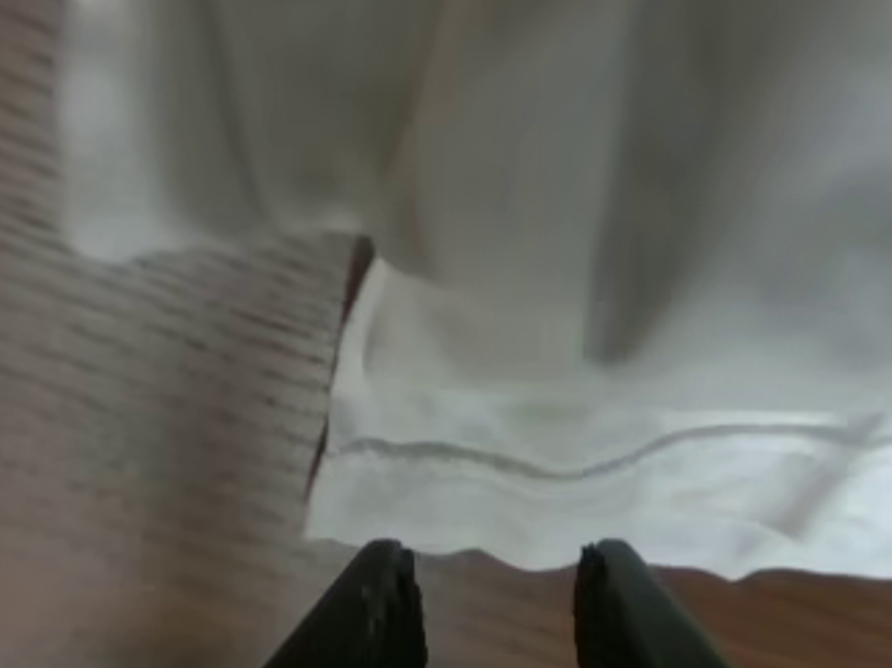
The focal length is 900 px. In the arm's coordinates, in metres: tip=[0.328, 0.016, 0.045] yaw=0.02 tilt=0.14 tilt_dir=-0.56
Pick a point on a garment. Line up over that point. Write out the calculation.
Garment: pixel (816, 86)
Spot straight below the gripper: (453, 310)
Offset right in the picture ≈ 0.052 m
Offset up in the picture ≈ 0.035 m
Picture right, in the arm's axes = (cos(yaw), sin(yaw)) = (cos(0.02), sin(0.02)) = (1.000, 0.020)
Picture up, in the arm's axes = (-sin(yaw), cos(yaw)) = (-0.020, 1.000)
Move = offset right × picture right + offset up × picture up = 0.052 × (1.000, 0.020) + 0.035 × (-0.020, 1.000) = (0.051, 0.036) m
Target = tip + move = (0.328, 0.016) + (0.051, 0.036) = (0.379, 0.052) m
Distance to move = √(0.051² + 0.036²) = 0.062 m
Lined up already (within 0.02 m)? 0.062 ≥ 0.02, so no
